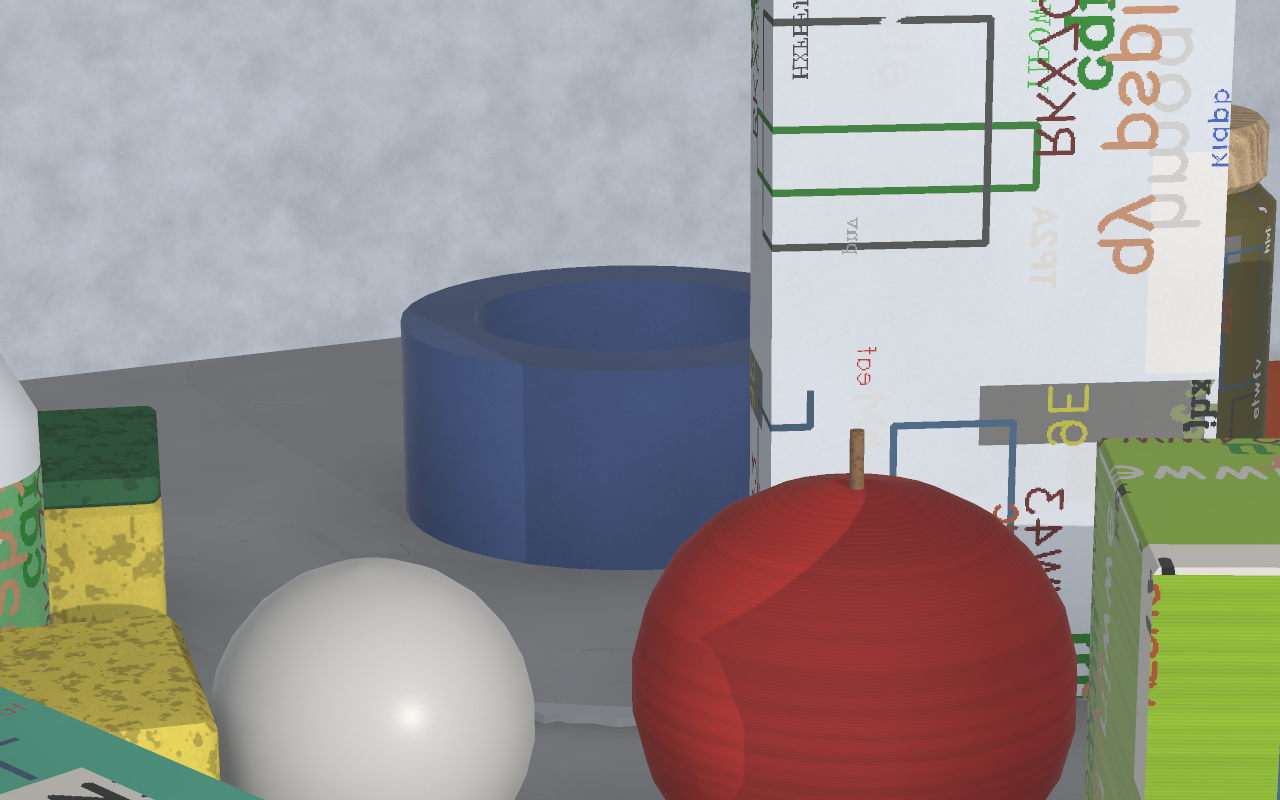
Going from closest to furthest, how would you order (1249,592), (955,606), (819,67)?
(1249,592) < (955,606) < (819,67)

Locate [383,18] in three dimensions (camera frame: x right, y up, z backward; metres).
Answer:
(-0.274, 0.408, -3.166)

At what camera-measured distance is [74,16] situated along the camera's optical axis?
10.153 ft

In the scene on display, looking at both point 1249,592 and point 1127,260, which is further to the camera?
point 1127,260

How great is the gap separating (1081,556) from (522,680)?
14.0cm

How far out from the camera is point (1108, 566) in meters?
0.438

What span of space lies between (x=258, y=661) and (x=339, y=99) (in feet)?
8.905

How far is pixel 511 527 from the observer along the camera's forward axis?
2.284ft

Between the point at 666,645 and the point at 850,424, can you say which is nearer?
the point at 666,645

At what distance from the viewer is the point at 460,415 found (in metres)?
0.698

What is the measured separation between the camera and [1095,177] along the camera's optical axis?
1.897 ft

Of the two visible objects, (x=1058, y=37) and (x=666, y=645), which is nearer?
(x=666, y=645)

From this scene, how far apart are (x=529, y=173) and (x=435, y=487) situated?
2.548 meters

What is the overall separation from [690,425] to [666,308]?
0.091m

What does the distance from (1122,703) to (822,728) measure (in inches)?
2.74

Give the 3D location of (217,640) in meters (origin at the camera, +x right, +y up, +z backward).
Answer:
(-0.092, -0.052, -0.646)

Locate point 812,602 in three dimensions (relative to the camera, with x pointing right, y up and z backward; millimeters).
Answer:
(28, -33, -483)

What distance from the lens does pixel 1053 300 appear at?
0.584 metres

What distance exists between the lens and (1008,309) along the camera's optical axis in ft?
1.915

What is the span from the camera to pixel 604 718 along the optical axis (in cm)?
59.4

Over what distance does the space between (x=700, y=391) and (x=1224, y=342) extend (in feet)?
0.396

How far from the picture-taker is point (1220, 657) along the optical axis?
394 millimetres

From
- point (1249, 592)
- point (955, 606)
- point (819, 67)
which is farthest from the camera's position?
point (819, 67)
